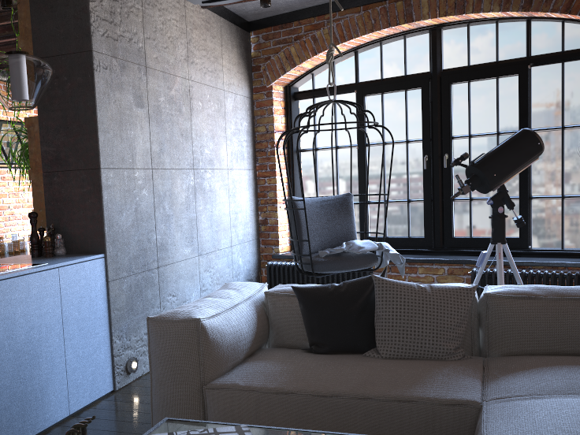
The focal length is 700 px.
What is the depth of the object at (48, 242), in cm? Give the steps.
Endpoints: (48, 226), (49, 256)
Actual size ≈ 17.7 cm
Size in the image = sqrt((49 - 48)^2 + (256 - 226)^2) = 30 px
Distance = focal length * actual size / size in the image = 700 * 17.7 / 30 = 413.0 cm
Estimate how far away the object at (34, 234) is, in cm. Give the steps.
Endpoints: (33, 210), (36, 257)
Actual size ≈ 28.2 cm
Size in the image = sqrt((36 - 33)^2 + (257 - 210)^2) = 47 px
Distance = focal length * actual size / size in the image = 700 * 28.2 / 47 = 420.0 cm
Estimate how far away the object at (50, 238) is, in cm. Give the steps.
Endpoints: (52, 223), (52, 256)
Actual size ≈ 19.8 cm
Size in the image = 256 - 223 = 33 px
Distance = focal length * actual size / size in the image = 700 * 19.8 / 33 = 420.0 cm
